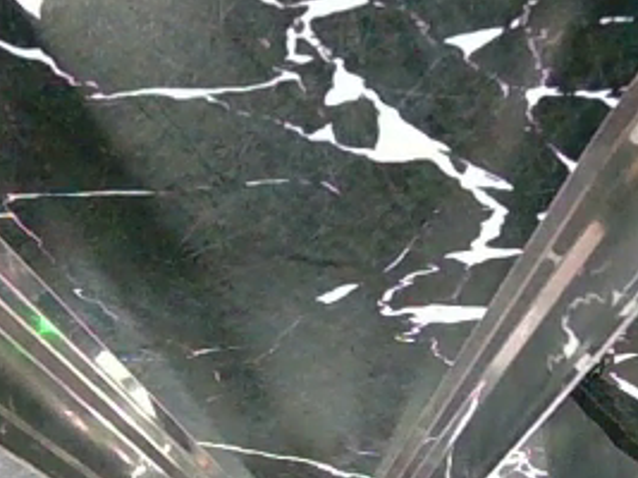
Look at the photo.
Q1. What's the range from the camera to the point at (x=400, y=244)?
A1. 11.7 cm.

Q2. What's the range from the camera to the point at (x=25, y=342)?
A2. 11.8 cm.

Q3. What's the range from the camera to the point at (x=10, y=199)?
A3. 10.9 cm.

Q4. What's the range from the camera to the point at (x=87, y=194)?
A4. 10.9 cm.

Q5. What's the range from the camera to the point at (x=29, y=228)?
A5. 11.4 cm.

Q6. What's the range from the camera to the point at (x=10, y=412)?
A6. 11.6 cm.

